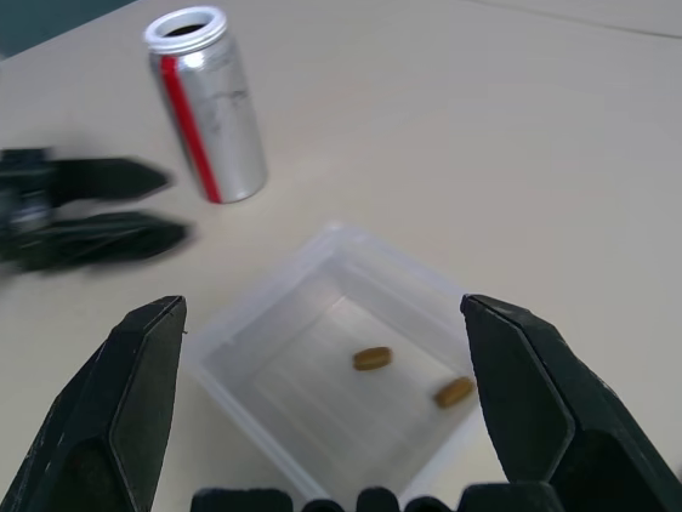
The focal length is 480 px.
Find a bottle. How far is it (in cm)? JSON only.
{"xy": [208, 107], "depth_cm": 31.4}
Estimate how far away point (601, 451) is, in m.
0.075
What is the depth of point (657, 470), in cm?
6.8
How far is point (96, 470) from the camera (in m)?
0.075
